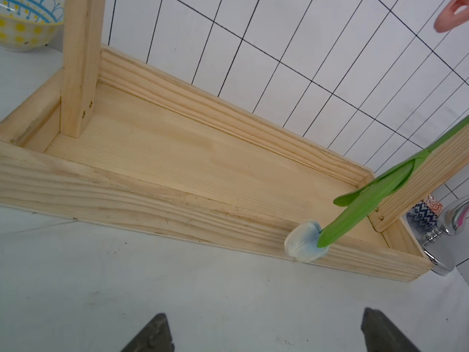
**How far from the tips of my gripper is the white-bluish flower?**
6 inches

